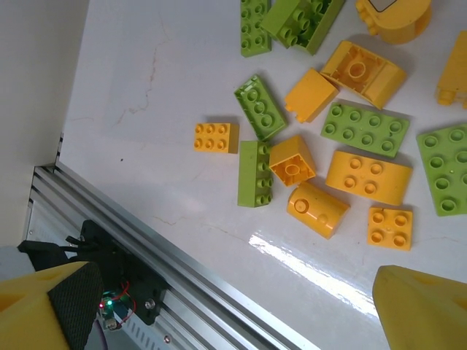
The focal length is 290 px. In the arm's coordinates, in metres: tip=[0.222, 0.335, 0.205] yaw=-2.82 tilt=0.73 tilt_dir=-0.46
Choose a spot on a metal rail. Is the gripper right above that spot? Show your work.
Metal rail: pixel (183, 270)
Going straight down, the gripper lands at: (347, 217)
Gap right in the image ≈ -0.203 m
Gap up in the image ≈ -0.084 m
Image right, in the arm's axes = (cos(yaw), sin(yaw)) = (cos(-2.82), sin(-2.82)) = (-0.949, -0.316)
Image up, in the arm's axes = (-sin(yaw), cos(yaw)) = (0.316, -0.949)
Move = gap right × image right + gap up × image up = -0.203 × (-0.949, -0.316) + (-0.084) × (0.316, -0.949) = (0.166, 0.144) m
Target = tip + move = (0.222, 0.335) + (0.166, 0.144) = (0.388, 0.479) m
Length of the move = √(0.166² + 0.144²) = 0.220 m
Lined up (within 0.02 m)? 0.220 ≥ 0.02, so no
